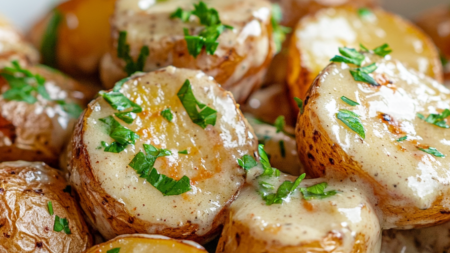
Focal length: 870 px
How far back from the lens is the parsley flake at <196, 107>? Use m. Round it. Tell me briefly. 0.18 m.
